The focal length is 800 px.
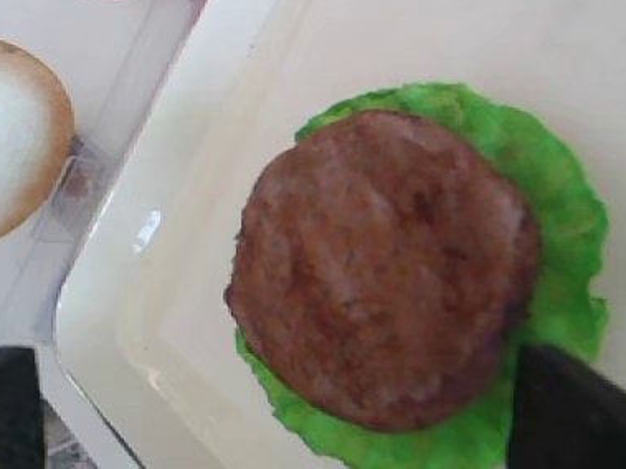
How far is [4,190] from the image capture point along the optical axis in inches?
13.64

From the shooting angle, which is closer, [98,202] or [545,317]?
[545,317]

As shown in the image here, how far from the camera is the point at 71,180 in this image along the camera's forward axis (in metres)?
0.343

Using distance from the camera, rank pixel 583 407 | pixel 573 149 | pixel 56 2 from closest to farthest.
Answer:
pixel 583 407
pixel 573 149
pixel 56 2

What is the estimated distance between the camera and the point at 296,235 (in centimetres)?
23.4

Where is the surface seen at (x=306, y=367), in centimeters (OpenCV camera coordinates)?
(-0.2, 3.8, 22.8)

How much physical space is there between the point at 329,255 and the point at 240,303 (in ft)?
0.112

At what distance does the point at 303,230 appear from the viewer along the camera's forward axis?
23.3 cm

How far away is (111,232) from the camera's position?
325mm

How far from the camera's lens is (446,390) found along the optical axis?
0.684ft

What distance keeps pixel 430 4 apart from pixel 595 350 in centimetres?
12.7

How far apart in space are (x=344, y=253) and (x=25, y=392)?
124mm

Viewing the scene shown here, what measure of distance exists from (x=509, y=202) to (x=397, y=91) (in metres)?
0.059

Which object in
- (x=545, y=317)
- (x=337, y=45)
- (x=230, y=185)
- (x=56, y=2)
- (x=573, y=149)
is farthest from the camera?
(x=56, y=2)

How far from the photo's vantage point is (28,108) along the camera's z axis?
336 millimetres

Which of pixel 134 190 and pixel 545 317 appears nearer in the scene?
pixel 545 317

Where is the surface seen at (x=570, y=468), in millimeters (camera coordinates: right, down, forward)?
(32, 29, 102)

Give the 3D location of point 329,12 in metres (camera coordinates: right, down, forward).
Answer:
(0.006, -0.081, 0.295)

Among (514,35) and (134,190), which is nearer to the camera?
(514,35)

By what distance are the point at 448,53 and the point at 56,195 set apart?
0.594 feet

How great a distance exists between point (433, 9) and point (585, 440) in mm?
199

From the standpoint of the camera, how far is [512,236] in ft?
0.663

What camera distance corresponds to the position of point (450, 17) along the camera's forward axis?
0.266 meters
